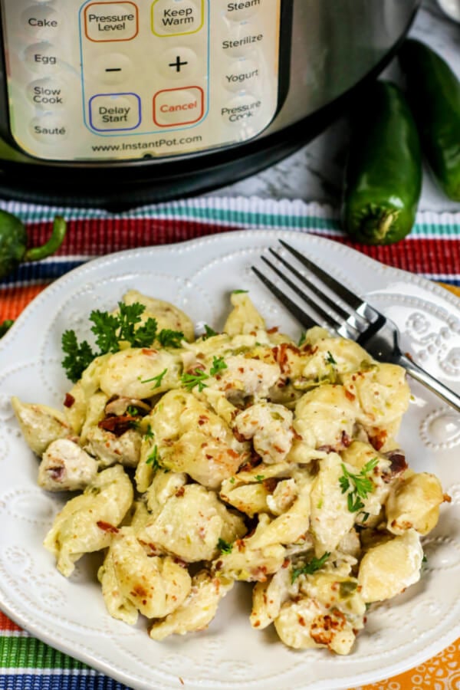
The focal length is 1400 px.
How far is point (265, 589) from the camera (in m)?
0.511
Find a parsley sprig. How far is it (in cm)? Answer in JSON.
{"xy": [113, 337], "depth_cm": 57.0}
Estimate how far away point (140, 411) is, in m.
0.555
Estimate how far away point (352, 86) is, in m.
0.645
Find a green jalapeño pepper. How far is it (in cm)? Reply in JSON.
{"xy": [382, 168], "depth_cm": 66.6}
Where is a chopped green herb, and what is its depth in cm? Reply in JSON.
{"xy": [357, 485], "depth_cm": 51.6}
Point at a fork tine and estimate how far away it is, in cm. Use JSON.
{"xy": [305, 297], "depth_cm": 60.6}
